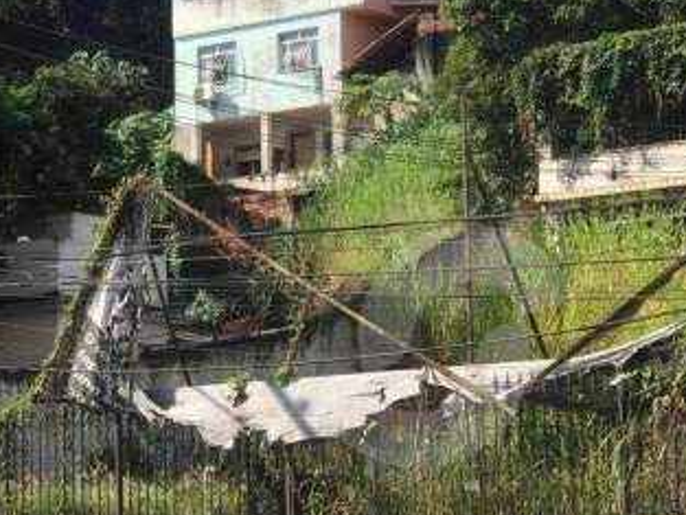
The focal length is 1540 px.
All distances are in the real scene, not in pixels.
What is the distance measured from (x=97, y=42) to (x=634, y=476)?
145 feet

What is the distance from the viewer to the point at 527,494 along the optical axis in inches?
628

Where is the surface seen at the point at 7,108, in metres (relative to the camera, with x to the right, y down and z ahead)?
(-6.90, -3.07, 32.15)

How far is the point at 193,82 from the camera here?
51.6 metres

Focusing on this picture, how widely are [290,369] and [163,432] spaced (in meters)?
1.91

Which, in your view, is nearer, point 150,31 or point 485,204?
point 485,204

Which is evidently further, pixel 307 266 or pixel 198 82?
pixel 198 82

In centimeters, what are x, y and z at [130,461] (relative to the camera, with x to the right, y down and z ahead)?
(-251, 241, 1823)

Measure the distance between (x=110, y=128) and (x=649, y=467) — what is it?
2922 centimetres

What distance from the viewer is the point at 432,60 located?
4566cm

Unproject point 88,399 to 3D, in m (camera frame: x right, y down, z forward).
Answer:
(-3.02, 1.69, 18.37)

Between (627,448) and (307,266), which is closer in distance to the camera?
(627,448)

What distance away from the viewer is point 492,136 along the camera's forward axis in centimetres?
3549

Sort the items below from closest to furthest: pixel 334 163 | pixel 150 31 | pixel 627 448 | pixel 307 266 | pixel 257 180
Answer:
1. pixel 627 448
2. pixel 307 266
3. pixel 334 163
4. pixel 257 180
5. pixel 150 31

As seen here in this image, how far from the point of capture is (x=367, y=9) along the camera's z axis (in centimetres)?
4852

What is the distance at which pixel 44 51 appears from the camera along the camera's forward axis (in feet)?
173

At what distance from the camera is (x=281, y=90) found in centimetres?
4933

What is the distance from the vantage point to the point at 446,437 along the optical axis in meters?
16.5

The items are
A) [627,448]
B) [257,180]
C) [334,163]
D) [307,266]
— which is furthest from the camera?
[257,180]

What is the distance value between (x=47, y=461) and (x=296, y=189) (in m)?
22.5

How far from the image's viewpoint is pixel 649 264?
21.1 m

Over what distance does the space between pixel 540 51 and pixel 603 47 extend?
5.52 ft

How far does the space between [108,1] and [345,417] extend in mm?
43659
